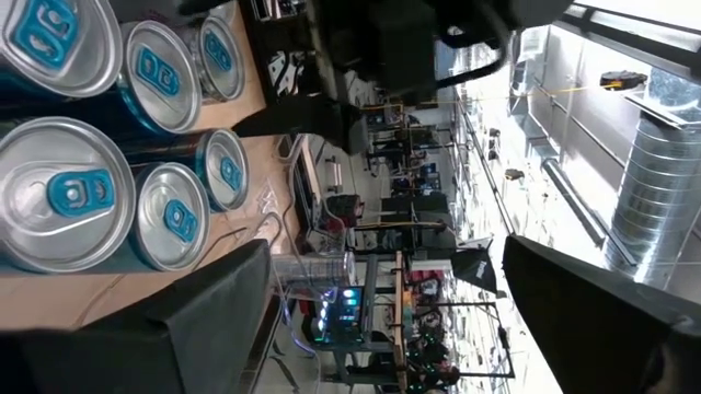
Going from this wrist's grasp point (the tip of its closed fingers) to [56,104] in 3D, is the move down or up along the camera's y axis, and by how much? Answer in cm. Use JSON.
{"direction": "up", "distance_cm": 5.1}

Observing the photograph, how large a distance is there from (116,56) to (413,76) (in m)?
0.149

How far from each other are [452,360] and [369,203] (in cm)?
188.6

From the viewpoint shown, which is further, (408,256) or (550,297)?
(408,256)

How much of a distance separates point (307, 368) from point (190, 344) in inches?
138.33

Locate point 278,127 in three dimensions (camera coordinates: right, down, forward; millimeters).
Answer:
(-51, -50, 260)

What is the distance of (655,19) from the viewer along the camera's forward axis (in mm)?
1615

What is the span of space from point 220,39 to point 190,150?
0.078 m

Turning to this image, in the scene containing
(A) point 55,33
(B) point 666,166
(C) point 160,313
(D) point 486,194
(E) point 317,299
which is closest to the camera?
(C) point 160,313

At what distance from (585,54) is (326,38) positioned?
3710 mm

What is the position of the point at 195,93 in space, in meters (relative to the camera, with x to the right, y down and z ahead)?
(-0.083, -0.056, 0.194)

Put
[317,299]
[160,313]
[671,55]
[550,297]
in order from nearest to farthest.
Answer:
[160,313] < [550,297] < [317,299] < [671,55]

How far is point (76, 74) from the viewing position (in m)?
0.124

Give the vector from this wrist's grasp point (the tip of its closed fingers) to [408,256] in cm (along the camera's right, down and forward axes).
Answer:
(57.2, 57.0, 341.7)

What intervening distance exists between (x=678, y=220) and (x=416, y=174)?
2484 millimetres

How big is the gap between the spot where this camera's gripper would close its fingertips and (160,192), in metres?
0.113

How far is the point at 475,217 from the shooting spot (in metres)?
4.155

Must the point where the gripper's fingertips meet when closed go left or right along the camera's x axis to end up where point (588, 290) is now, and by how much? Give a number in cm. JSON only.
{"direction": "right", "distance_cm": 3.9}

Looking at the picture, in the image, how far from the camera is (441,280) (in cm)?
346.4

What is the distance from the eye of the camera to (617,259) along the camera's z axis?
2641 mm

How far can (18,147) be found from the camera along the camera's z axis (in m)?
0.106

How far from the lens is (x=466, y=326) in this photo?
11.064ft

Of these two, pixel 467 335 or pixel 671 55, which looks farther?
pixel 467 335

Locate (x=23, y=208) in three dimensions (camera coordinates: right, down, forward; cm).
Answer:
(-9.7, 0.3, 10.6)

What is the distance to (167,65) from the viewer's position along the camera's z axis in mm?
173

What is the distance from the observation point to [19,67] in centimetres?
10.7

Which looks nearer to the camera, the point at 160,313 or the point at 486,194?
the point at 160,313
